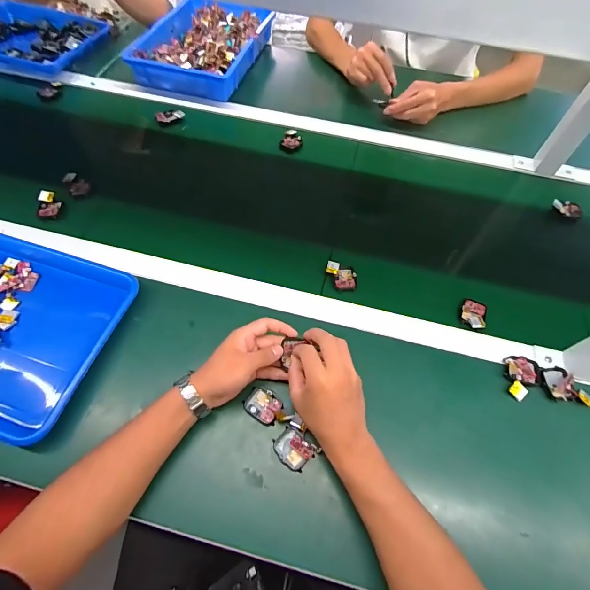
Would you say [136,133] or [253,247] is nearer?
[253,247]

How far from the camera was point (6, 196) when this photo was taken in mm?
702

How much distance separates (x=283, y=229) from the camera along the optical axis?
0.877 metres

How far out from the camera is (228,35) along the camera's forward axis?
2.655 feet

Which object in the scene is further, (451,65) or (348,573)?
(451,65)

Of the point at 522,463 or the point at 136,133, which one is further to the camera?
the point at 136,133

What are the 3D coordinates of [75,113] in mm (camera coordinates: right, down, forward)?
(-518, -428, 840)

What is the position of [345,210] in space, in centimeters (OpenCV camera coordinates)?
(12.6, -21.0, 88.6)

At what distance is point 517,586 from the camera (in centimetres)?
40.5

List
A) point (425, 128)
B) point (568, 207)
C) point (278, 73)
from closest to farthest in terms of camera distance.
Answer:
point (568, 207) < point (425, 128) < point (278, 73)

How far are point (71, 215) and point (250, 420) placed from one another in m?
0.475

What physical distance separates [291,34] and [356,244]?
0.723 meters

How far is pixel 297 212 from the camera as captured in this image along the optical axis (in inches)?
34.32

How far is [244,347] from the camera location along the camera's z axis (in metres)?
0.437

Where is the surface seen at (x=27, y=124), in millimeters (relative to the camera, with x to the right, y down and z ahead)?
(-572, -365, 762)

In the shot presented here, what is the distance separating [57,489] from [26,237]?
0.436 m

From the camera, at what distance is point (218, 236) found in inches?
32.18

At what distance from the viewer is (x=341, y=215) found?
2.914 feet

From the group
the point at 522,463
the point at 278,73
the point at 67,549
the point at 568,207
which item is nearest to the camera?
the point at 67,549

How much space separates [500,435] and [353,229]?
22.53 inches

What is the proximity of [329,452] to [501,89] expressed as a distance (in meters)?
0.857

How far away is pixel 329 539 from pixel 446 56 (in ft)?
3.584

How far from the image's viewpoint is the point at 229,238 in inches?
32.75
